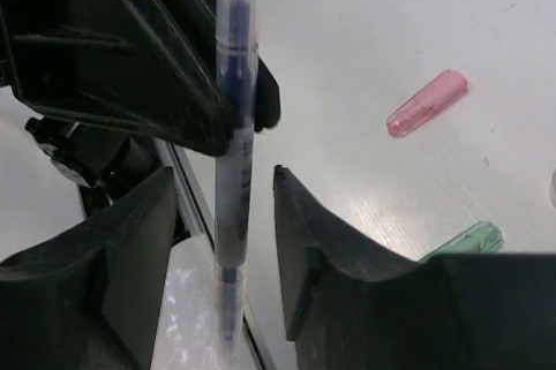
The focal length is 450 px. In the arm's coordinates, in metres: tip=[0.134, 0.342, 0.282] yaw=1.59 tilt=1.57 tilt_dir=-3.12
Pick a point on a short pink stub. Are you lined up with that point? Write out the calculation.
Short pink stub: pixel (450, 85)
Spot straight below the gripper: (223, 178)
Offset right in the picture ≈ 0.112 m
Offset up in the picture ≈ 0.217 m
Picture right, in the arm's axes = (cos(yaw), sin(yaw)) = (cos(1.59), sin(1.59)) = (-0.019, 1.000)
Picture up, in the arm's axes = (-sin(yaw), cos(yaw)) = (-1.000, -0.019)
Move = offset right × picture right + offset up × picture up = 0.112 × (-0.019, 1.000) + 0.217 × (-1.000, -0.019) = (-0.219, 0.108) m
Goal = tip + move = (0.134, 0.342) + (-0.219, 0.108) = (-0.085, 0.450) m
Length of the move = √((-0.219)² + 0.108²) = 0.244 m
Lined up (within 0.02 m)? 0.244 ≥ 0.02, so no
